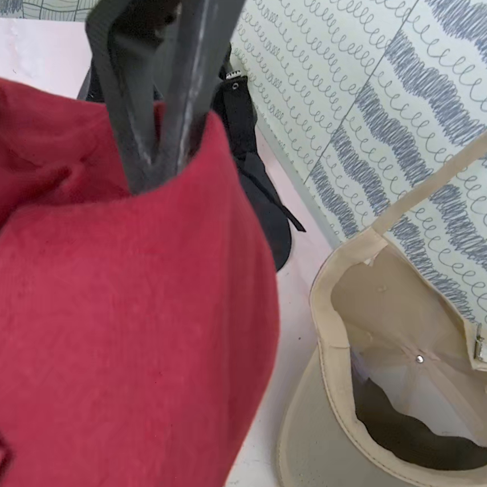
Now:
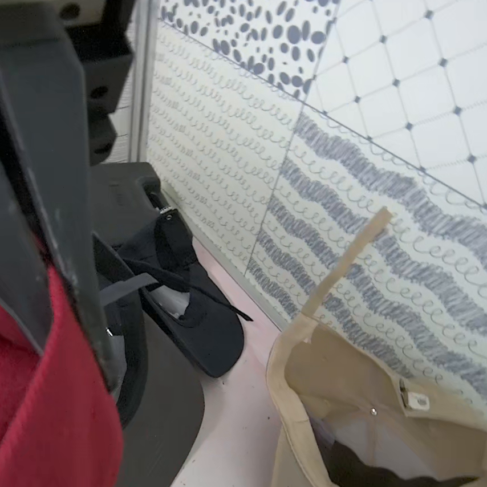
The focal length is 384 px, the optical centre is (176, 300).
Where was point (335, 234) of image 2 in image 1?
[436, 144]
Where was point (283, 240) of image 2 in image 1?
[364, 144]
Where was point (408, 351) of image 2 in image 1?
[485, 301]
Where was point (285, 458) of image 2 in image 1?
[313, 381]
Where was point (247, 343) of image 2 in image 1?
[293, 255]
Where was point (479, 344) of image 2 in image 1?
out of view
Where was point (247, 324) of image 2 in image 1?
[298, 234]
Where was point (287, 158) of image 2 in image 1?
[400, 33]
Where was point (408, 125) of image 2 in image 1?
out of view
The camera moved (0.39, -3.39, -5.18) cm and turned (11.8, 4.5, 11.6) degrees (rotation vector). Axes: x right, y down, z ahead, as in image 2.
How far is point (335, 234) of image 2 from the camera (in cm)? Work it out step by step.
Same point in image 1: (436, 144)
Lens distortion: small, but non-square pixels can throw off triangulation
Depth by eye ≈ 49.8 cm
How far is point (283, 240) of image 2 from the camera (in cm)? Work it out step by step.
Same point in image 1: (364, 144)
Lens distortion: small, but non-square pixels can throw off triangulation
Depth by eye ≈ 57.8 cm
